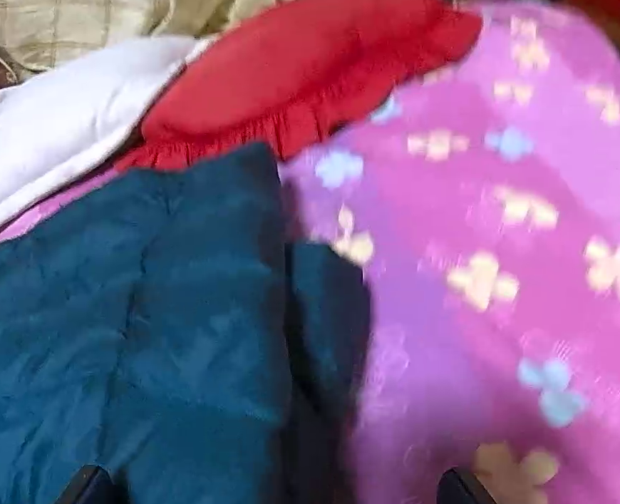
Of pixel (57, 170) and pixel (400, 113), the more remote from the camera is pixel (57, 170).
Of pixel (271, 83) and pixel (56, 118), the more remote from the camera is pixel (56, 118).
Of pixel (572, 347) and pixel (163, 418), the more remote from the camera is pixel (572, 347).
In this image, the depth of pixel (250, 284) is roughly 16.3 cm.
The direct distance between pixel (271, 83) and pixel (250, 284) works out to 26.9 cm.
